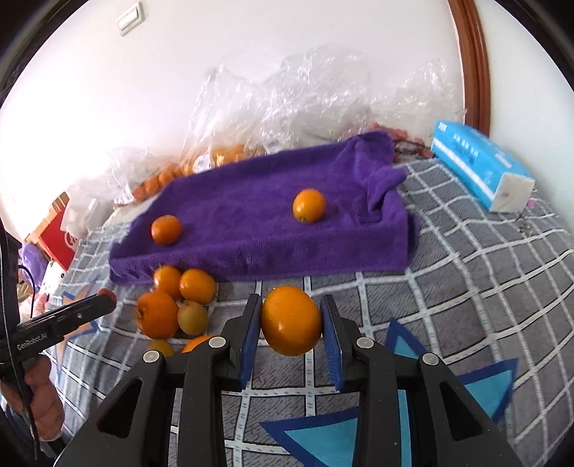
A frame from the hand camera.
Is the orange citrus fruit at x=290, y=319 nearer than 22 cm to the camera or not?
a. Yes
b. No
a
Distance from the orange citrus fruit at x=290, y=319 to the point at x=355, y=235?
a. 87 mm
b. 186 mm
a
